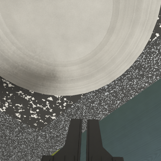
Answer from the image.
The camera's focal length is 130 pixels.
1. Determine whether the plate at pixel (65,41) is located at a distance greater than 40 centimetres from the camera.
No.
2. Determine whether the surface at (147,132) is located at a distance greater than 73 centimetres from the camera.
No.
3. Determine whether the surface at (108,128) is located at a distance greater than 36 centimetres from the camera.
Yes.
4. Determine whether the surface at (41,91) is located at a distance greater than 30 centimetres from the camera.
No.
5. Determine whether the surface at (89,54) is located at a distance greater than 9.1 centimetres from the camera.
Yes.
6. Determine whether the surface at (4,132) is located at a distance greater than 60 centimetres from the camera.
No.
